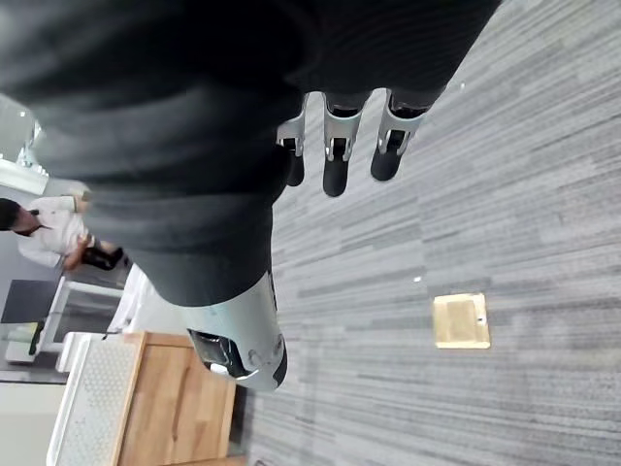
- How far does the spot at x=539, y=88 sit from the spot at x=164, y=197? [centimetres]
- Roughly 86.8 centimetres.
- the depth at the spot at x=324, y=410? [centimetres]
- Roughly 89.9 centimetres.
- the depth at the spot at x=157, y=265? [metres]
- Roughly 0.073 metres.
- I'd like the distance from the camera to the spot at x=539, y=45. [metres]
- Roughly 0.665 metres.
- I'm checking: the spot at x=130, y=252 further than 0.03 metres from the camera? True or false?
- True.
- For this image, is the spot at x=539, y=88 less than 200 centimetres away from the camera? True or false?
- True.
